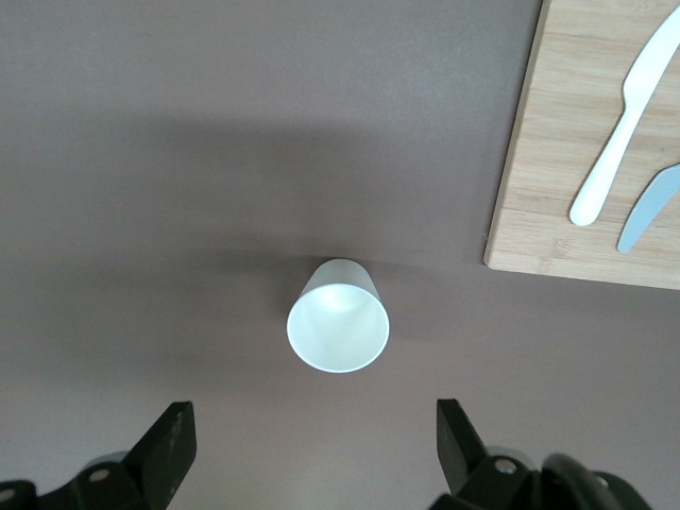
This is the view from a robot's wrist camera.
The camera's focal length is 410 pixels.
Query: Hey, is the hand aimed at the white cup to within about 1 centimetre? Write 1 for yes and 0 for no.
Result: 0
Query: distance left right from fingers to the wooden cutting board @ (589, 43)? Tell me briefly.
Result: Around 19.4 centimetres to the right.
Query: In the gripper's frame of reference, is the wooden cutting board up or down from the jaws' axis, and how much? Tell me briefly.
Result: Around 20.0 centimetres up, I think.
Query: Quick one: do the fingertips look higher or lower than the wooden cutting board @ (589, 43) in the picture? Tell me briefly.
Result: In the picture, the fingertips appear lower than the wooden cutting board @ (589, 43).
